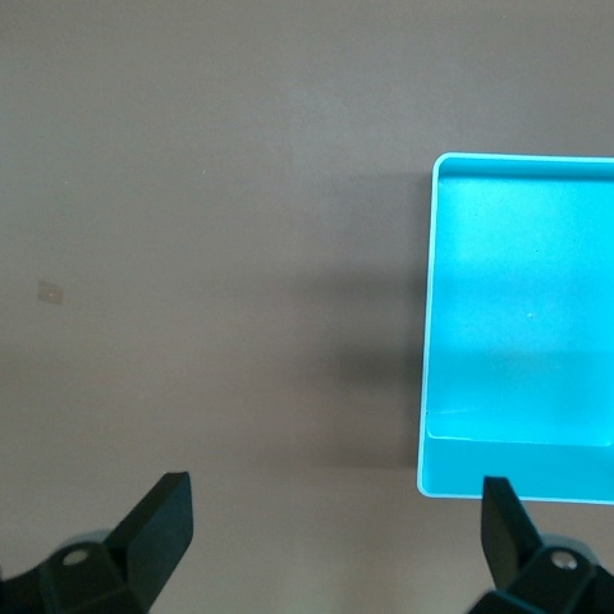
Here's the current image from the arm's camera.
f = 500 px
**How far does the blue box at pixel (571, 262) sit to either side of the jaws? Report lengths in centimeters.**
Right: 22.4 centimeters.

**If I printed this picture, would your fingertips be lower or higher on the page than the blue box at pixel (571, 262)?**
Lower.

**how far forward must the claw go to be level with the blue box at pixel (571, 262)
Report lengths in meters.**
Around 0.369 meters.

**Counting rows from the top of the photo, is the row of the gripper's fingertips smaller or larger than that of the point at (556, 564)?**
Smaller.

